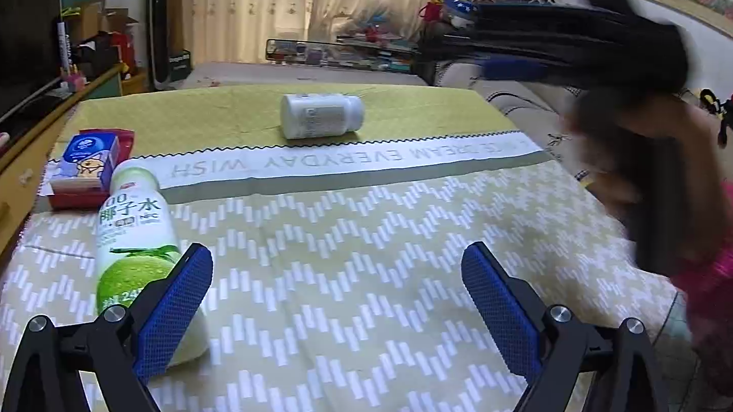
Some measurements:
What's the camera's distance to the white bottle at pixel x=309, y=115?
0.304 m
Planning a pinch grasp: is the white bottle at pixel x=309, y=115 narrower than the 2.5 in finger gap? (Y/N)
Y
